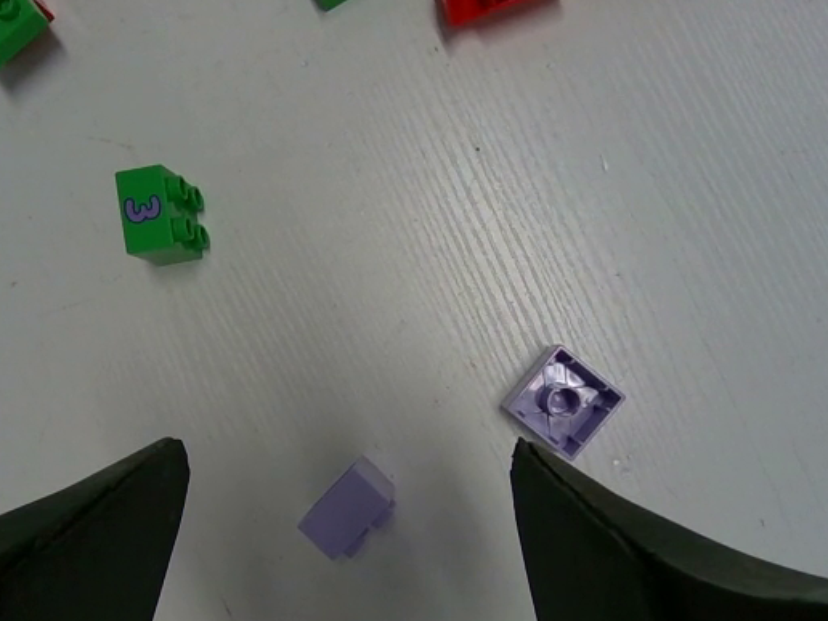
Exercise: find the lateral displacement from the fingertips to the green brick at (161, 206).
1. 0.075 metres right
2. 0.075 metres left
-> 2
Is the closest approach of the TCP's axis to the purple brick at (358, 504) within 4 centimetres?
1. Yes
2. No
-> 2
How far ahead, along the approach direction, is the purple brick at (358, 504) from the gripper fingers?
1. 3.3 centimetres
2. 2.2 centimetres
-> 1
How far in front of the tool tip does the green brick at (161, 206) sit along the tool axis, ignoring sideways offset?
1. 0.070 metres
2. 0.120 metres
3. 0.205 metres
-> 2
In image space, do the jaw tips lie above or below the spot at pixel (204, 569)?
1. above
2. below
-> 1
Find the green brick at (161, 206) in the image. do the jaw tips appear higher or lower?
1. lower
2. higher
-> 1
